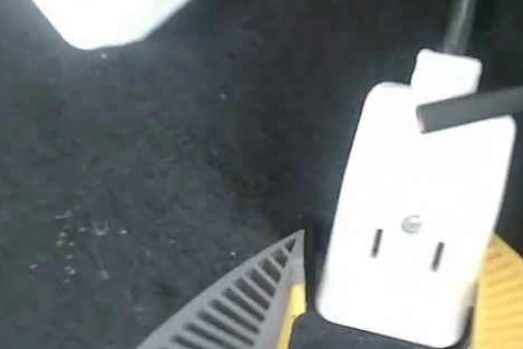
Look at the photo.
Operator: With the gripper opened to 10 mm, will the white outlet socket at (421, 230) fit between the fingers? Write 1 for yes and 0 for no.
Robot: 0
Operator: What's the depth to the white outlet socket at (421, 230)? No need to be exact.
Robot: 102 mm.
Operator: How much does the white outlet socket at (421, 230) measure along its longest side? No need to be exact.
Robot: 59 mm.
